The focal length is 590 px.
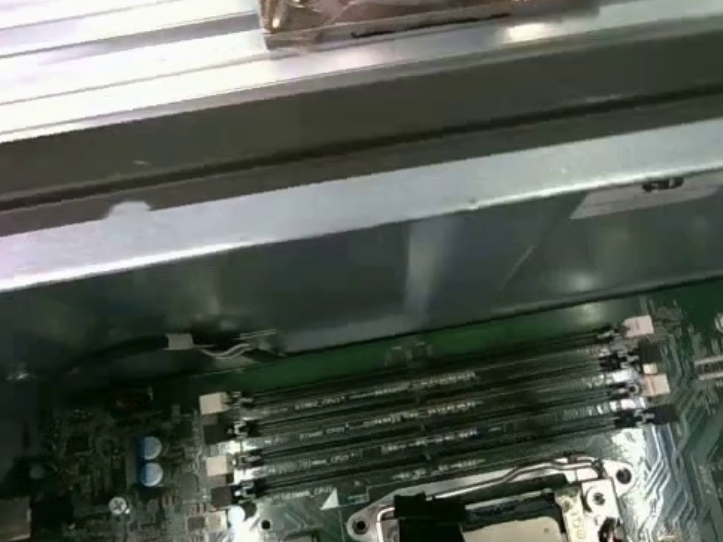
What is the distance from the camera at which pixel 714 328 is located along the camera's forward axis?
0.214 meters

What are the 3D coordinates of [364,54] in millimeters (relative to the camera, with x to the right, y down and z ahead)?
(2, -98, 270)

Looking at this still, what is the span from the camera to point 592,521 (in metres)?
0.194

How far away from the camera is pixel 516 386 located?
211 millimetres

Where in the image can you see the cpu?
(513, 541)

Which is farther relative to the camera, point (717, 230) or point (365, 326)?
point (365, 326)

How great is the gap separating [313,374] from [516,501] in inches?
3.34

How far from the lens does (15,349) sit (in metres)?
0.150

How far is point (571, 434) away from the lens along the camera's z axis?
0.206 meters

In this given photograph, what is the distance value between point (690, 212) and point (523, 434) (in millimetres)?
110

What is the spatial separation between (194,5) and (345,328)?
18.4cm

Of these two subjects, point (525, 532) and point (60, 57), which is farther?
point (60, 57)

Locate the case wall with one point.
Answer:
[397,231]

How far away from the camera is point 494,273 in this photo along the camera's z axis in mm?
152

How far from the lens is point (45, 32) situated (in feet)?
0.910

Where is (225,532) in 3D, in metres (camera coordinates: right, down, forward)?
(-0.048, 0.092, 0.206)

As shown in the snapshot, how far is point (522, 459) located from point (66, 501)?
0.533 feet

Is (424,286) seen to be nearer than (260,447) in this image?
Yes

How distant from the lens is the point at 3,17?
27.9 cm
